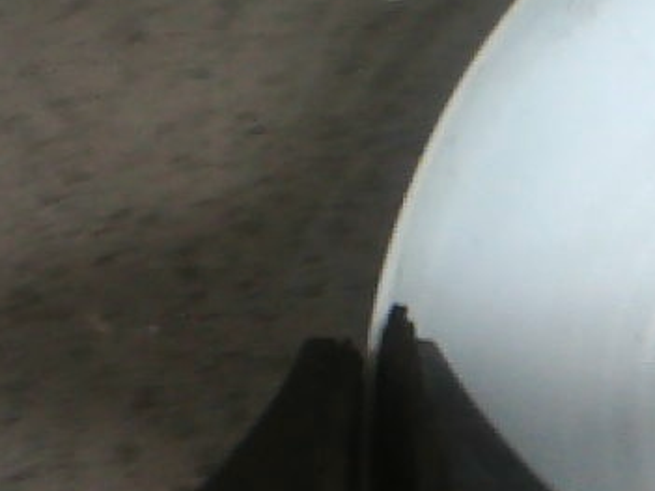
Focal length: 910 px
**Tell me the distance from the viewpoint to the spot at pixel (159,103). A rough figure will do.**
18 cm.

**What distance separates the spot at pixel (508,273) from the camera? A rough figure will do.**
16 cm.

**Tell me the distance between the spot at pixel (471,167) and the spot at pixel (508,273). A rough figure will do.**
2 cm.

**Next, the distance between the spot at pixel (301,387) and the spot at pixel (448,484). A rough figure will do.**
3 cm.

